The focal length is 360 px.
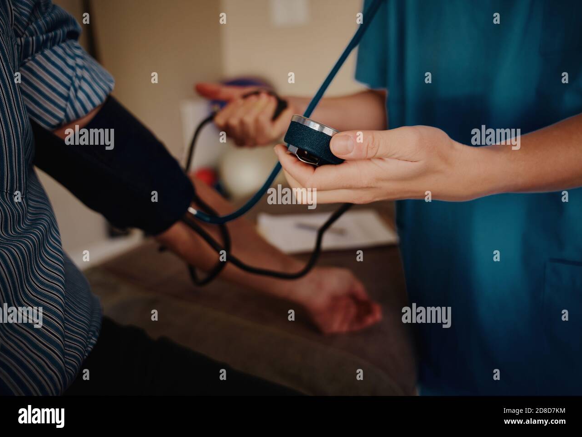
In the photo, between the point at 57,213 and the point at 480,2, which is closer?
the point at 480,2

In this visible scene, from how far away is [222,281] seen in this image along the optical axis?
83cm

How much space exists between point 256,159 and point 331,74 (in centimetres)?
174

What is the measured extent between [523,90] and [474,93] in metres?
0.07

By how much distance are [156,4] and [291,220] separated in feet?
4.83

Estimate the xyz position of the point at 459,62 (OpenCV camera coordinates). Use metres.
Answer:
(0.27, -0.25, 0.58)

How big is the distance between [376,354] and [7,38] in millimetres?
666

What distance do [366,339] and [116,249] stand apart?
1.70m

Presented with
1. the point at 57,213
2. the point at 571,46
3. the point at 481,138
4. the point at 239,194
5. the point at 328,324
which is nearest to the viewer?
the point at 571,46

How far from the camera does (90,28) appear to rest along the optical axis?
1.76m

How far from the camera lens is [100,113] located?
1.70 feet

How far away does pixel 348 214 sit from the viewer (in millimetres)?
1196

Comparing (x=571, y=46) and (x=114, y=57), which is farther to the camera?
(x=114, y=57)

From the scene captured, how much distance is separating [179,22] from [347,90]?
99 centimetres

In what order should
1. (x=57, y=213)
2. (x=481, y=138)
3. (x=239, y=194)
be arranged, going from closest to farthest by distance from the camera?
1. (x=481, y=138)
2. (x=57, y=213)
3. (x=239, y=194)

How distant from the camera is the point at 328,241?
0.99 metres

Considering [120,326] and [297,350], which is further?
[297,350]

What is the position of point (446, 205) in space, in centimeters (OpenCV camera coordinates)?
(27, -2, 63)

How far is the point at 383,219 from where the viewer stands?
3.83 ft

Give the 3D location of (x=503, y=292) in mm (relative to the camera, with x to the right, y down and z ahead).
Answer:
(354, 122, 606)

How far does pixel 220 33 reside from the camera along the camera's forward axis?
2181 mm

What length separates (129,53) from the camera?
1.88 m

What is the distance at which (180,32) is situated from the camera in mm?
2009
